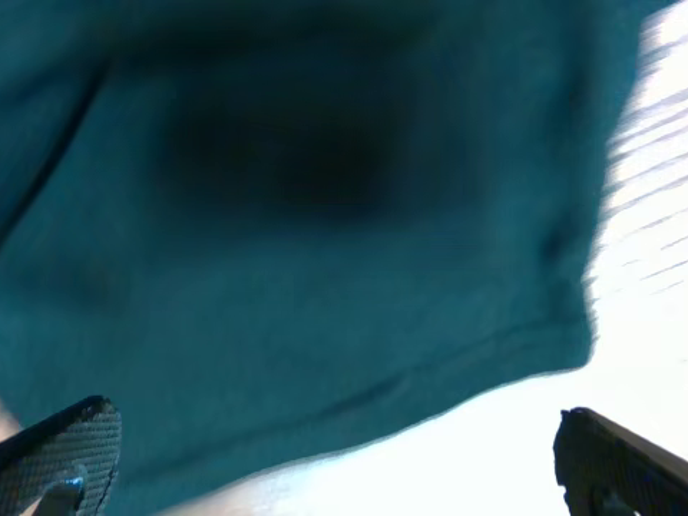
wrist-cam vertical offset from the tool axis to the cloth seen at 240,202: 36 millimetres up
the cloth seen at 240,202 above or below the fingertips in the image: above
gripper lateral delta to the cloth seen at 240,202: 23 millimetres to the left
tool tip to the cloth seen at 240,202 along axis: 32 millimetres
